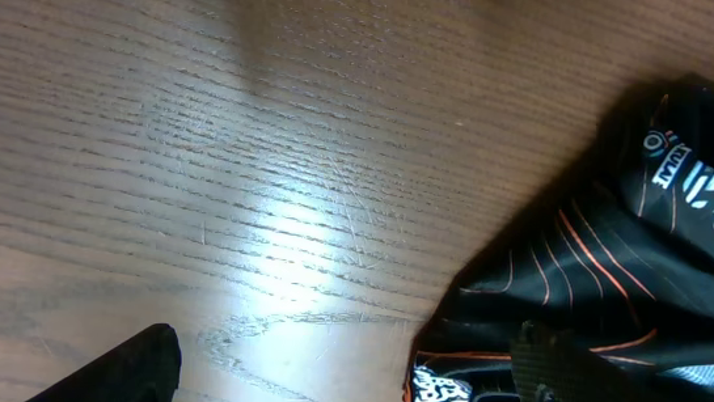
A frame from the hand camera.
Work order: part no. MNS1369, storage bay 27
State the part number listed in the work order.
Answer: MNS1369
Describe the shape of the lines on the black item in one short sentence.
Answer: They are thin and mostly curved.
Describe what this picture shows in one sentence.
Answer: A shiny black piece of fabric with thin orange and pale lines and white printed markings lies on a brown wood-grain surface, with dark gripper tips at the bottom edge.
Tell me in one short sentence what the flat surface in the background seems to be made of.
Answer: It seems to be made of wood, or something with a wood-grain finish.
What's the distance between pixel 465,125 and the shiny black jersey @ 607,273, in mm?
Answer: 82 millimetres
